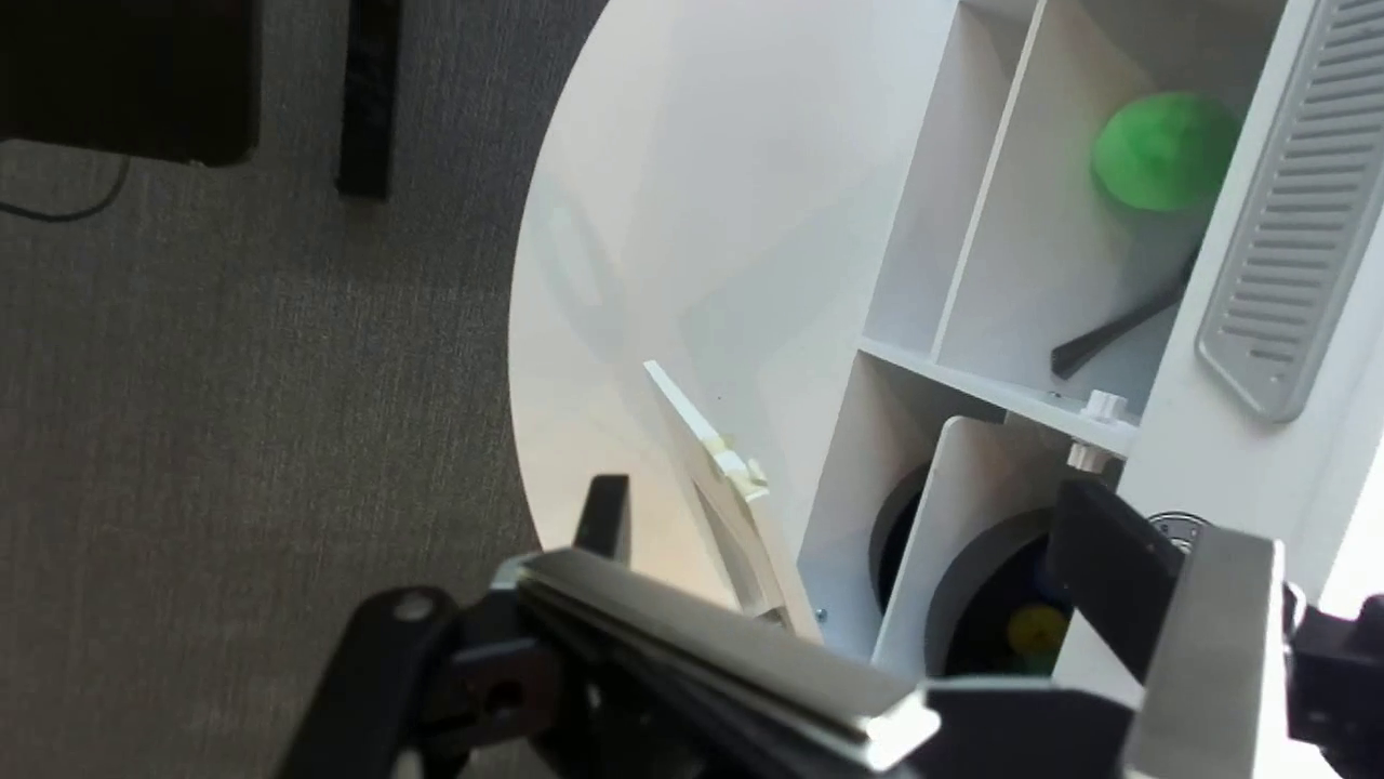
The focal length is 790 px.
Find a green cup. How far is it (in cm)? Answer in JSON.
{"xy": [1165, 152], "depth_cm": 43.0}
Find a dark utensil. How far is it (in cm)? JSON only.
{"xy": [1114, 329], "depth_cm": 49.4}
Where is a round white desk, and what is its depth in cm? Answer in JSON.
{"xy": [626, 195], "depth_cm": 57.6}
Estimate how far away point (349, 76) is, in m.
1.15
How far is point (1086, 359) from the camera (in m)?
0.50
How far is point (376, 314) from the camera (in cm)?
126.8
